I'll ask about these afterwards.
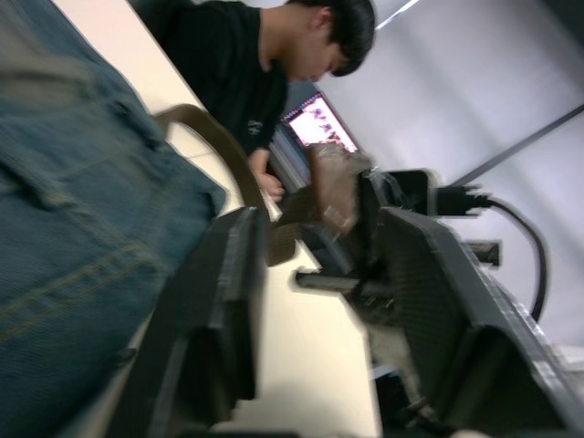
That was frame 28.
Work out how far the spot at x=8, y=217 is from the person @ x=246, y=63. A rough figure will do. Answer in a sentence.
The straight-line distance between the spot at x=8, y=217 and the person @ x=246, y=63 is 82 cm.

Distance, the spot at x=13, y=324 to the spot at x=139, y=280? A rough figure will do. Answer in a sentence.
Between the spot at x=13, y=324 and the spot at x=139, y=280, the distance is 7 cm.

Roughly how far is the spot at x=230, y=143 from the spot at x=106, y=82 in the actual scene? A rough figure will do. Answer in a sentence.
A straight line from the spot at x=230, y=143 to the spot at x=106, y=82 would be 21 cm long.

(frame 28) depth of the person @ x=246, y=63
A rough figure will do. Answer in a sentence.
The estimated depth of the person @ x=246, y=63 from the camera is 89 cm.

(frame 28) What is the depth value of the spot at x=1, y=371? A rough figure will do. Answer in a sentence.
The distance between the camera and the spot at x=1, y=371 comes out to 13 cm.

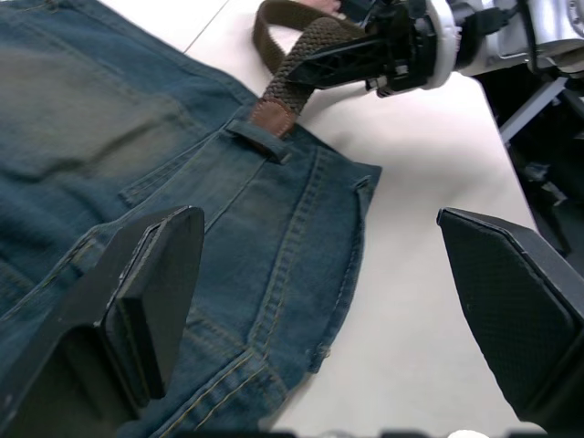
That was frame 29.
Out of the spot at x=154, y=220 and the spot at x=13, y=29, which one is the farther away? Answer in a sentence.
Of the spot at x=154, y=220 and the spot at x=13, y=29, the one farther from the camera is the spot at x=13, y=29.

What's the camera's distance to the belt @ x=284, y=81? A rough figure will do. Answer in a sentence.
The camera sees the belt @ x=284, y=81 at a depth of 30 cm.

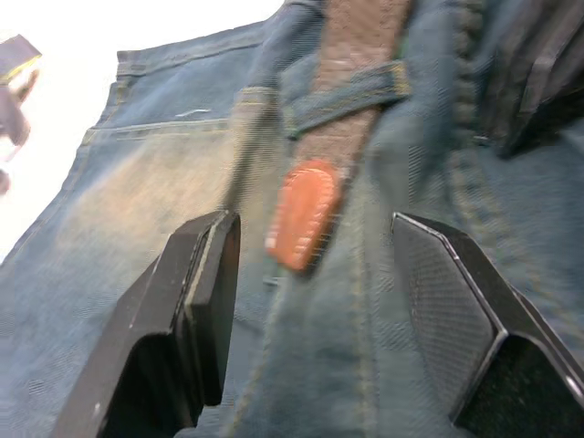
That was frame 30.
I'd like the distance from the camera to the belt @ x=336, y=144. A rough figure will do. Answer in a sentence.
The distance between the lens and the belt @ x=336, y=144 is 12 cm.

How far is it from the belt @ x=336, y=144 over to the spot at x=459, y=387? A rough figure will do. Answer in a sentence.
The distance of the belt @ x=336, y=144 from the spot at x=459, y=387 is about 8 cm.

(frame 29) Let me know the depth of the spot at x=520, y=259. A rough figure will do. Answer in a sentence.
Along the camera's viewing axis, the spot at x=520, y=259 is 7 cm out.

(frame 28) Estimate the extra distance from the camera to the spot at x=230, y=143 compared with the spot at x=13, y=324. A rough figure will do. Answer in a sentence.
The additional distance from the camera to the spot at x=230, y=143, beyond the spot at x=13, y=324, is 37 cm.

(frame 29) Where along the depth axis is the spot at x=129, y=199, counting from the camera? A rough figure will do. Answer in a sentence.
The spot at x=129, y=199 lies at roughly 23 cm from the camera.

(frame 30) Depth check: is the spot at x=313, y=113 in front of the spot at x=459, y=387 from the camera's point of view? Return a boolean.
False

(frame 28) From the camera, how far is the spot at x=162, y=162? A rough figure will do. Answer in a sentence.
From the lens, the spot at x=162, y=162 is about 32 cm away.

